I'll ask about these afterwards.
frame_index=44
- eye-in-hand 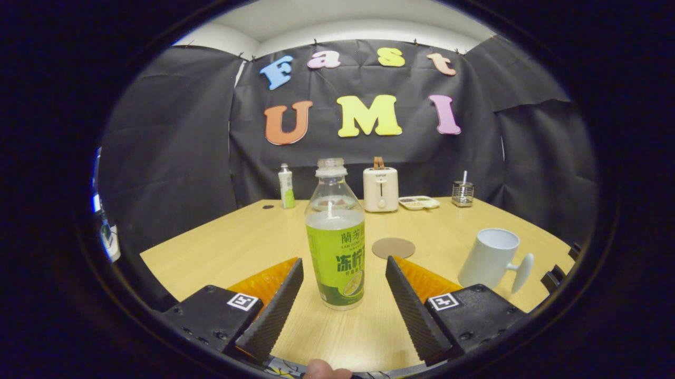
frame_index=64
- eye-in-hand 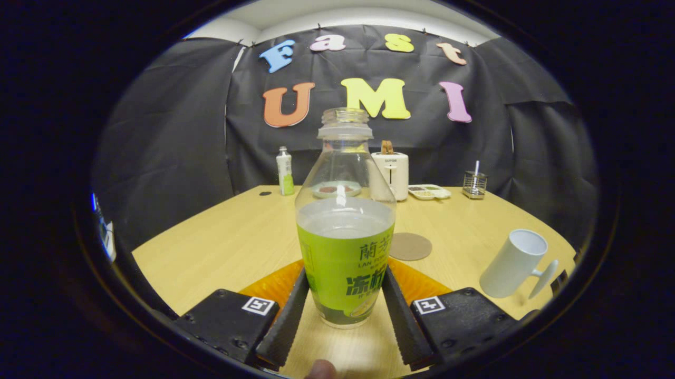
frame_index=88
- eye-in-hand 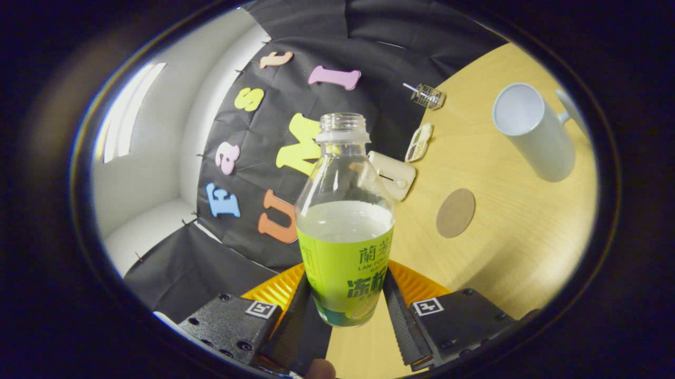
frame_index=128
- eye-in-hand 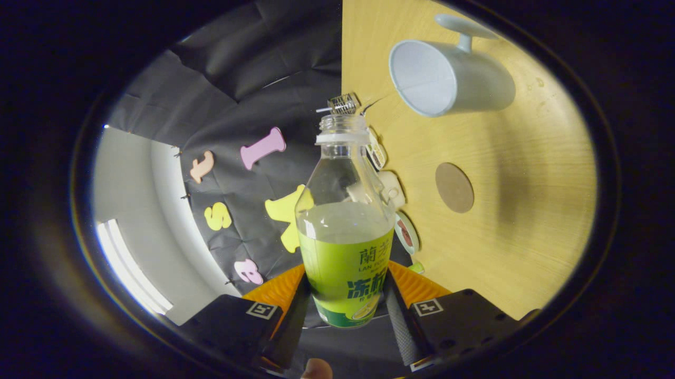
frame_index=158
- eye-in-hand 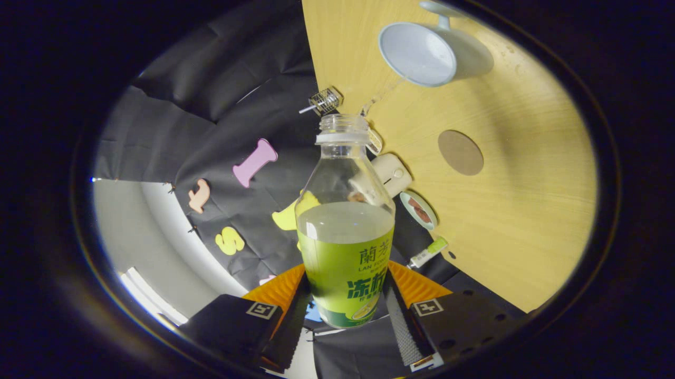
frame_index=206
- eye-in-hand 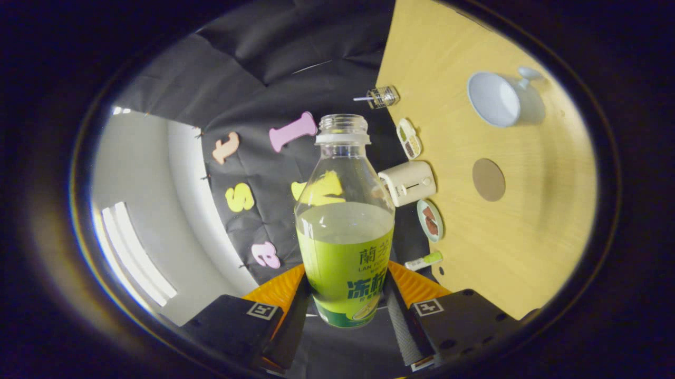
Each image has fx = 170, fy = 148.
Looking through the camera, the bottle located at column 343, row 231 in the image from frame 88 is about 0.086 m away.
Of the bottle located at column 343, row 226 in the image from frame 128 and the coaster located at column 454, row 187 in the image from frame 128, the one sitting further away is the coaster.
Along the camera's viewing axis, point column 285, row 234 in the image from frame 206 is 0.984 m out.
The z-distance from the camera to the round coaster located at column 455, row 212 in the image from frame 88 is 0.269 m.
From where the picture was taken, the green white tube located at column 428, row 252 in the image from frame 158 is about 0.696 m away.
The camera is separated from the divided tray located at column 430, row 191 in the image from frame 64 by 0.570 m.
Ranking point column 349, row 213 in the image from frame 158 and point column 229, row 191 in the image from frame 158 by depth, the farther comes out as point column 229, row 191 in the image from frame 158.
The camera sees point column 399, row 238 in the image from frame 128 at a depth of 0.773 m.
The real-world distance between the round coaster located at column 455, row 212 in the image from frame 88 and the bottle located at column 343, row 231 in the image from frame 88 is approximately 0.283 m.
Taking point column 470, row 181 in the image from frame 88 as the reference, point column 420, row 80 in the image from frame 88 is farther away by 0.342 m.
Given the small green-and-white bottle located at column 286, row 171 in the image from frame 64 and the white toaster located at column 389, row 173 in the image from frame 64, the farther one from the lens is the small green-and-white bottle.
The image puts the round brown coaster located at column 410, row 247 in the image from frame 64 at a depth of 0.281 m.
